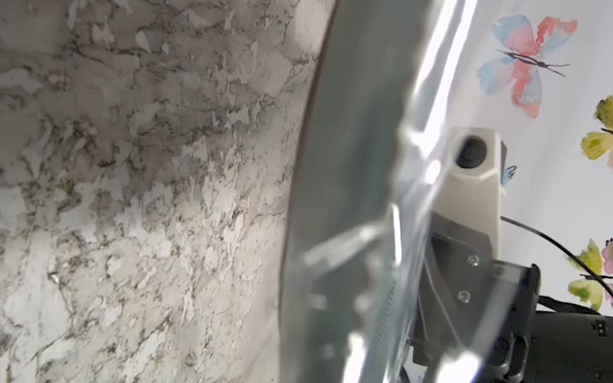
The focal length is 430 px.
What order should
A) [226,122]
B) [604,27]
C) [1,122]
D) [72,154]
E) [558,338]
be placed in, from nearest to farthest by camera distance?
[1,122], [72,154], [226,122], [558,338], [604,27]

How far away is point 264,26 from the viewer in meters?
0.26

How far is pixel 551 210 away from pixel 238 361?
0.56 m

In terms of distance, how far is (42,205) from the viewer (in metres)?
0.14

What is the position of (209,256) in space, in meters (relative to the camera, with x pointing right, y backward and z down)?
(-0.058, -0.256, 0.036)

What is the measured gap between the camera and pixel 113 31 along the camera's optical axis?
154 millimetres

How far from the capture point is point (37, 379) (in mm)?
158

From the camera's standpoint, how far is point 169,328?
23.3 cm

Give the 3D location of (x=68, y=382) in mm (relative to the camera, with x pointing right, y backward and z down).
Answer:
(-96, -173, 71)

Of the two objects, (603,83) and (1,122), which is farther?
(603,83)

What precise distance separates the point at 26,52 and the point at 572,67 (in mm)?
741

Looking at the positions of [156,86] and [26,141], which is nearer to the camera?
[26,141]

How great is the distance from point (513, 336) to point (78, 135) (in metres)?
0.23

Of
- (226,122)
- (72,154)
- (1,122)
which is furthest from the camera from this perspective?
(226,122)

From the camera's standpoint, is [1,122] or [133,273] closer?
[1,122]

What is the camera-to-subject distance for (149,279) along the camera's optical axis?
0.21m

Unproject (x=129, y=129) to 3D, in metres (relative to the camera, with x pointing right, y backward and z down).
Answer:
(-0.073, -0.172, -0.024)

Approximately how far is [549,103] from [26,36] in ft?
2.38

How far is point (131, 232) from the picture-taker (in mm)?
188

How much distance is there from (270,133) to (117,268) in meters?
0.14

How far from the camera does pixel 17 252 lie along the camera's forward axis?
139 mm

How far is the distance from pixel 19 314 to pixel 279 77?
0.20m

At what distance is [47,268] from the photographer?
0.15 m
